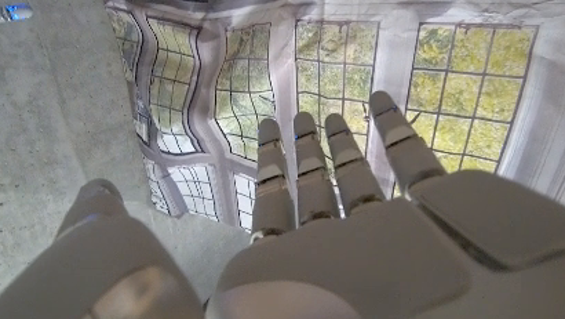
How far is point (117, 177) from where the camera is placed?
1.089m

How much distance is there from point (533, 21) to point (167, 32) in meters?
0.789

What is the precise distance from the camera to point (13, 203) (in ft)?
2.694

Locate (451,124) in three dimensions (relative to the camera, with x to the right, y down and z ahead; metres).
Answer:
(0.297, -0.057, 0.553)

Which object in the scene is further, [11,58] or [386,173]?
[11,58]

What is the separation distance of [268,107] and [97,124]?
633 millimetres

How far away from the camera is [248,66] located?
68.3 centimetres

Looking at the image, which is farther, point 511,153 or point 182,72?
point 182,72

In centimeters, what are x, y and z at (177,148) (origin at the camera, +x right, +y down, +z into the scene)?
(-32.2, -3.1, 91.8)

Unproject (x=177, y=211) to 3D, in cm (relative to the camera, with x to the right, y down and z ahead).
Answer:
(-42.2, 19.1, 120.9)

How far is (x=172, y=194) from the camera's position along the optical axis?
3.741ft

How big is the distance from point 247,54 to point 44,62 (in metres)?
0.604

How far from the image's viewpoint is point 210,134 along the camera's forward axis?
83.3 centimetres

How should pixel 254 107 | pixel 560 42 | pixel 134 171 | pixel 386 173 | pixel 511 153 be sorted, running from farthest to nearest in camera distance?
pixel 134 171 → pixel 254 107 → pixel 386 173 → pixel 511 153 → pixel 560 42

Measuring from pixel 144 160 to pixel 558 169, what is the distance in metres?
1.152

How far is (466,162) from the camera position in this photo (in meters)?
0.572

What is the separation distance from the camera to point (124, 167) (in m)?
1.101

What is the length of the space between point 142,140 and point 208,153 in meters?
0.313

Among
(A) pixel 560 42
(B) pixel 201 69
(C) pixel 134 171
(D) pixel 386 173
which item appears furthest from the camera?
(C) pixel 134 171

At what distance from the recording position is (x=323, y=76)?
618mm

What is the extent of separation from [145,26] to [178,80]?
0.179m

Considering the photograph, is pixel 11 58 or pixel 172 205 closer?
pixel 11 58

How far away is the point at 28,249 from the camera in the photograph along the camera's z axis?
87.6 centimetres
